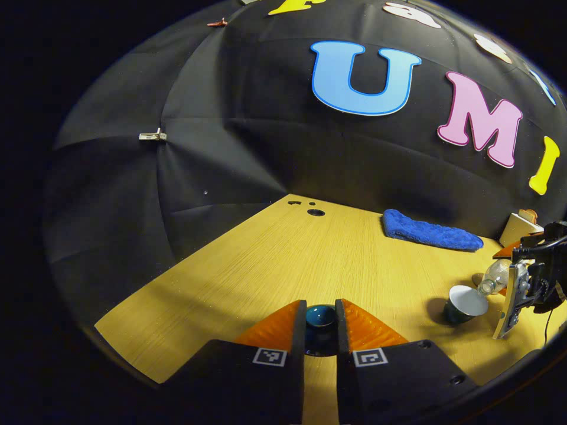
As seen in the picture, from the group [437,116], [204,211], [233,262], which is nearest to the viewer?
[233,262]

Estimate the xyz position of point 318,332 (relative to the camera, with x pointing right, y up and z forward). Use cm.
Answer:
(1.8, -9.0, 10.2)

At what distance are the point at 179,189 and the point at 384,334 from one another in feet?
2.38

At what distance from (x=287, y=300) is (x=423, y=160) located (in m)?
0.59

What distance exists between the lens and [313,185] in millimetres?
691

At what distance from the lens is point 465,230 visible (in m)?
0.49

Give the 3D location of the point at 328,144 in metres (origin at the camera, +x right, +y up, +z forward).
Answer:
(0.136, 0.251, 0.576)

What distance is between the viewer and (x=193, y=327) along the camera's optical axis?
0.17 metres

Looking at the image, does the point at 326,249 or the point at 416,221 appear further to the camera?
the point at 416,221

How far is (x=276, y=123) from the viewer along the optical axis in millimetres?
590

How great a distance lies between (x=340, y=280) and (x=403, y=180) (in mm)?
454

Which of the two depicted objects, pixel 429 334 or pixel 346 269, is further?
pixel 346 269

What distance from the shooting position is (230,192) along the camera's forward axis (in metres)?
0.74

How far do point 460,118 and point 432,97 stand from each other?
0.12 m

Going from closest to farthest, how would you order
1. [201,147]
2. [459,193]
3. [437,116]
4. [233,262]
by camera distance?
[233,262] < [437,116] < [459,193] < [201,147]

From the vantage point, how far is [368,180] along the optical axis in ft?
1.94

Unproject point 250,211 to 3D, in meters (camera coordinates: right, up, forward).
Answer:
(-0.140, 0.005, 0.804)

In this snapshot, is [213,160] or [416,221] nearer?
[416,221]

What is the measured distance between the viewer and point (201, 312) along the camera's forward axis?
202mm

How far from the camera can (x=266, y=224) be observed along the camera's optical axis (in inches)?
20.08

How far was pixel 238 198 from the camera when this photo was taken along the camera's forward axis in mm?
757

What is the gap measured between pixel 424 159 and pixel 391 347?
2.031ft

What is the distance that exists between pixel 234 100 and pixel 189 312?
72.5cm
